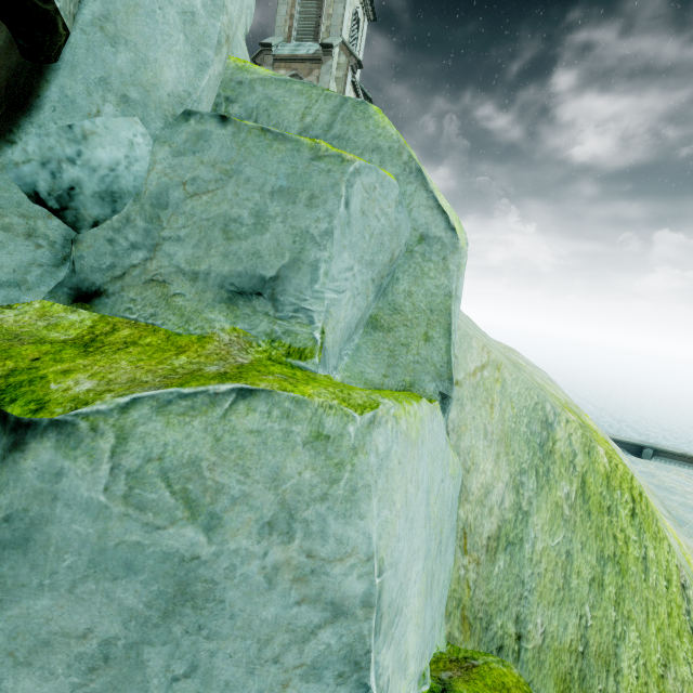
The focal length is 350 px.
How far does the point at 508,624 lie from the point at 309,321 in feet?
10.4

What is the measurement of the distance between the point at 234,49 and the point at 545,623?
5721mm

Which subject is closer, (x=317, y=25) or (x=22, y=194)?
(x=22, y=194)

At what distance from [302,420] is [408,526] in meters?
0.74

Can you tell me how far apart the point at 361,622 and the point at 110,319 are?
1.49m

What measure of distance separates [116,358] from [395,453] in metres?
1.04

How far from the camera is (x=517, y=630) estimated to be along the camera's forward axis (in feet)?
9.53

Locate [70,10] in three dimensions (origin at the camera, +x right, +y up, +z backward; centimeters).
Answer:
(-85, 104, -107)

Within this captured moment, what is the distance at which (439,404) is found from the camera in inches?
95.1

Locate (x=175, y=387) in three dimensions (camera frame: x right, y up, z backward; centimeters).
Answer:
(-49, -12, -99)

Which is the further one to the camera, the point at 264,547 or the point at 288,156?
the point at 288,156

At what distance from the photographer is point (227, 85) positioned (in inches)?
98.3

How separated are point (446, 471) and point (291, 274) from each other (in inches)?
71.2

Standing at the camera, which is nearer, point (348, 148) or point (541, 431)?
point (348, 148)

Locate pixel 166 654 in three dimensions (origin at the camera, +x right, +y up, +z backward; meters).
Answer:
(-0.50, -0.85, -0.96)

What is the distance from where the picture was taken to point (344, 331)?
194cm

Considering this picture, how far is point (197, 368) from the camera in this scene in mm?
1199

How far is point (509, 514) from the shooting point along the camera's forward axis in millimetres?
3152

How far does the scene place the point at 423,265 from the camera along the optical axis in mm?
2584

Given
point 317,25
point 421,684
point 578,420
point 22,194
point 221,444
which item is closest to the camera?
point 221,444

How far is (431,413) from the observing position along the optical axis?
2035mm

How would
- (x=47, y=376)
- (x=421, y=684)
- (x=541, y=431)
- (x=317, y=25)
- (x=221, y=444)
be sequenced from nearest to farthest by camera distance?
(x=221, y=444), (x=47, y=376), (x=421, y=684), (x=541, y=431), (x=317, y=25)

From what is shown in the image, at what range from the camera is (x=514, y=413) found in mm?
3383
